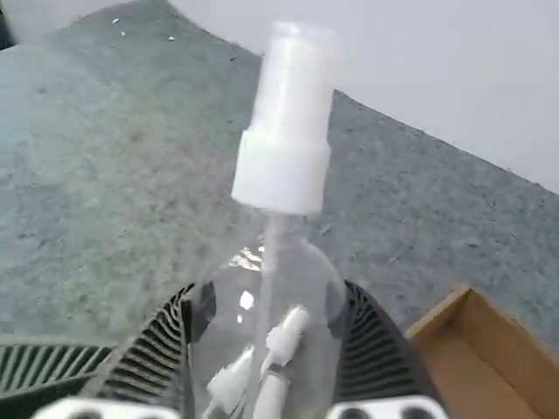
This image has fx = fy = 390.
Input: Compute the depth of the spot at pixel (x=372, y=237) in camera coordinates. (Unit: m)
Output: 0.390 m from the camera.
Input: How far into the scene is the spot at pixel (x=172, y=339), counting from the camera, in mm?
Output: Roughly 100 mm.
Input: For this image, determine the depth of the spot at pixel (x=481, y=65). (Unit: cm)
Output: Estimated at 43.3 cm.
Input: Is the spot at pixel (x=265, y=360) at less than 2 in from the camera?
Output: No.
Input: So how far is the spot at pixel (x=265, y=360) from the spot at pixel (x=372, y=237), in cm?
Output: They're about 29.8 cm apart.
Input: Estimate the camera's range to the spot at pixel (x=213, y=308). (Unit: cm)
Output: Maybe 11.1 cm.
